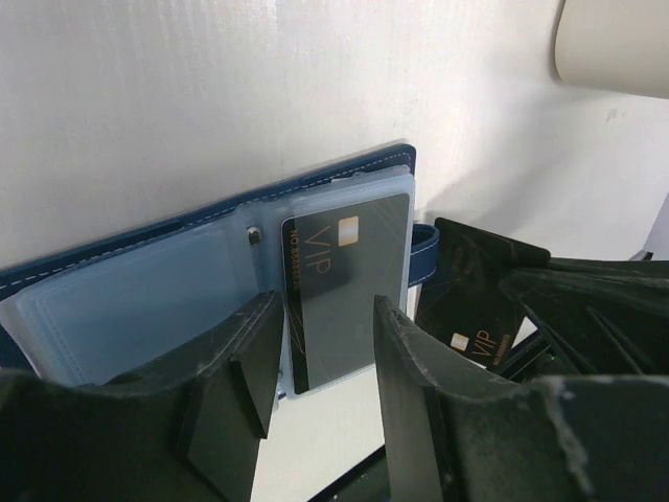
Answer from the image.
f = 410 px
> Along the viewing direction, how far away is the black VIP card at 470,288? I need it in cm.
20.0 centimeters
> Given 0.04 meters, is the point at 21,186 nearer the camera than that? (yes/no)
No
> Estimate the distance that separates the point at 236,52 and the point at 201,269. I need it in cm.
6.5 centimeters
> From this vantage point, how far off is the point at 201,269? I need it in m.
0.130 meters
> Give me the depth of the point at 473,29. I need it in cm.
16.7 centimeters
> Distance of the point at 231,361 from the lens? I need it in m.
0.085 meters
